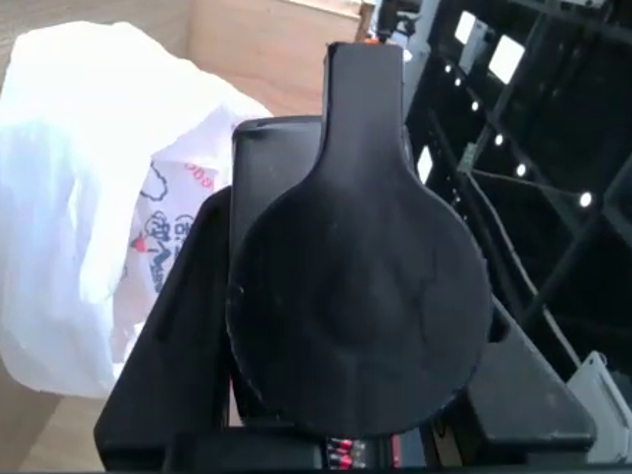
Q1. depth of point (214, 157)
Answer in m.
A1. 0.402 m

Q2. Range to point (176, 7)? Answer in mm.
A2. 592 mm

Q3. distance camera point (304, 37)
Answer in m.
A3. 0.682 m

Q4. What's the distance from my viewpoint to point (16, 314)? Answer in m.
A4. 0.273 m

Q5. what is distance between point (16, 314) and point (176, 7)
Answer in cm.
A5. 47.4 cm

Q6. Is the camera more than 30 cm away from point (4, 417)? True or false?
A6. true

